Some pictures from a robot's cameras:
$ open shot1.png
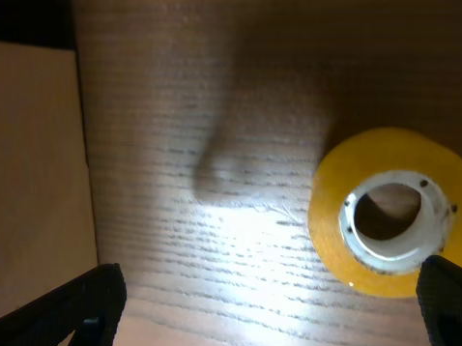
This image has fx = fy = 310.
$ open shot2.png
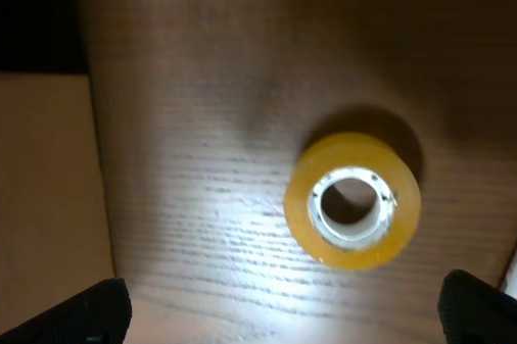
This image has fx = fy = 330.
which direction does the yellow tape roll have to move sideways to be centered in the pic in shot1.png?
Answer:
left
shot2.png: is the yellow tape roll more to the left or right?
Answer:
right
